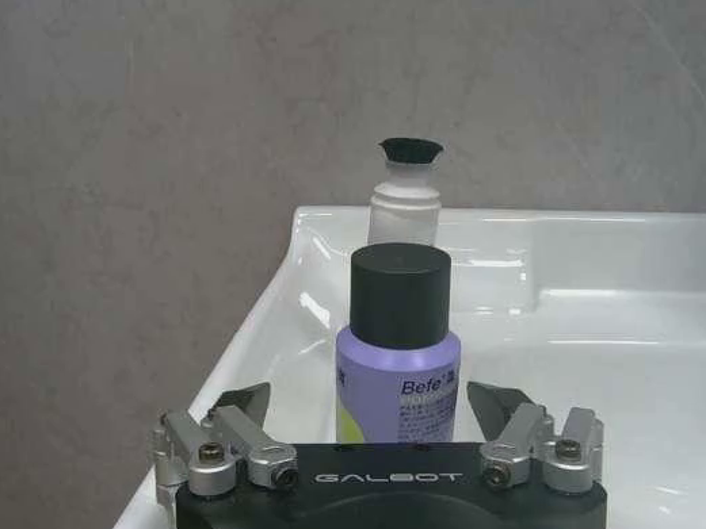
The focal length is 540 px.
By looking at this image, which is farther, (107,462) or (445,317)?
(107,462)

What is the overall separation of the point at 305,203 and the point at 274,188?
0.106 ft

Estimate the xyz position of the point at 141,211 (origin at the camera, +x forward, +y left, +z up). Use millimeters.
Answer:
(515, 207, 52)

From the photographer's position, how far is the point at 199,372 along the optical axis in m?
0.568

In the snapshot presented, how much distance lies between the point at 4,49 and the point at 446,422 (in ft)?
1.706

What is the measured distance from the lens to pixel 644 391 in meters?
0.393

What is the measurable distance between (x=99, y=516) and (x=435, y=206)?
61.0 cm

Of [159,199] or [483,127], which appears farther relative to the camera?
[159,199]

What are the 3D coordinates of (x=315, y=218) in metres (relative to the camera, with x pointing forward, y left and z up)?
(0.479, 0.034, 0.041)

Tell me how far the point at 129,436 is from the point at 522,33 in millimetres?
581

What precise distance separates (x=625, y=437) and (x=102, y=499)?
588 millimetres

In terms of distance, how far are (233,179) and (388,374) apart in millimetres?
370

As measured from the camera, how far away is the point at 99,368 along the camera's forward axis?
22.66 inches

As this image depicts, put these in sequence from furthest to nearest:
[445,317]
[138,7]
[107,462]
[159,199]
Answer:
[107,462] > [159,199] > [138,7] > [445,317]

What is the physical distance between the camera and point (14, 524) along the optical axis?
658mm

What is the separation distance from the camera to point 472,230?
47.0 centimetres

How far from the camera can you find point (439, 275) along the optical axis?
0.562 feet

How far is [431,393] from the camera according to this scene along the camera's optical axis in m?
0.172

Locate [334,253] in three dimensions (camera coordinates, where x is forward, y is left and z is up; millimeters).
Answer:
(468, 17, 9)

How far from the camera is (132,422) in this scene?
1.954ft

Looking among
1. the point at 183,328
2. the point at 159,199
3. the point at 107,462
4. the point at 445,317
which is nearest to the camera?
the point at 445,317

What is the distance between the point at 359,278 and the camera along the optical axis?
174 millimetres

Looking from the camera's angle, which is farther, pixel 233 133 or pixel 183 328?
pixel 183 328
